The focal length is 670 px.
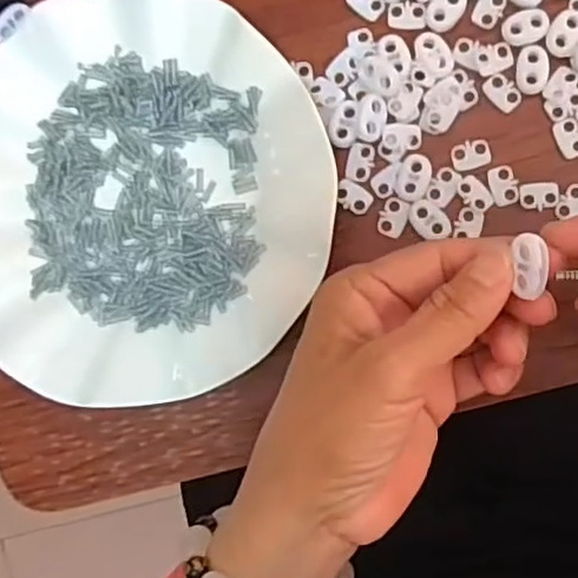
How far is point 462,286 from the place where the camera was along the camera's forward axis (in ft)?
0.726

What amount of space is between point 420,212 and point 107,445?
0.193m

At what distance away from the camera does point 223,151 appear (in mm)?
340

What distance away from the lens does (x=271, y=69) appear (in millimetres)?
317

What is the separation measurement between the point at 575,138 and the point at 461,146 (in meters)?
0.055

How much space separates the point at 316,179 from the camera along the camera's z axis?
0.314 meters

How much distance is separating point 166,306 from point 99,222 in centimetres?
5.3

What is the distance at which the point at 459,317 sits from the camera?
21.5 cm

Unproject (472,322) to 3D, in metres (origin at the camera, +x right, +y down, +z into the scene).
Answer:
(0.061, 0.011, 0.216)

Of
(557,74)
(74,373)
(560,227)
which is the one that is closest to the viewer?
(560,227)

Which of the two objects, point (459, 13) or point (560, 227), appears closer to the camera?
point (560, 227)

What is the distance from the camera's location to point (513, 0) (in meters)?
0.309

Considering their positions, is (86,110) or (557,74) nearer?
(557,74)

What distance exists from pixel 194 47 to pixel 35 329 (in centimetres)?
15.2

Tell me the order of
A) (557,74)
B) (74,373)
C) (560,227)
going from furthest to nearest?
(74,373), (557,74), (560,227)

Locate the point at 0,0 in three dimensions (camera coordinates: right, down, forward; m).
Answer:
(-0.134, -0.139, 0.363)

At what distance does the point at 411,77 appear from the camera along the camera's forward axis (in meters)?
0.318

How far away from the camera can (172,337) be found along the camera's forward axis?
335mm

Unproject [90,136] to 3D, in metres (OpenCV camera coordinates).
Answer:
(-0.092, -0.074, 0.355)

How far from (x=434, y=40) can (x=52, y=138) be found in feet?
0.622

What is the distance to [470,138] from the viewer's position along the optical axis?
0.315 metres

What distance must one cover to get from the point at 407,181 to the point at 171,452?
0.177m

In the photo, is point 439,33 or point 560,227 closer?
point 560,227
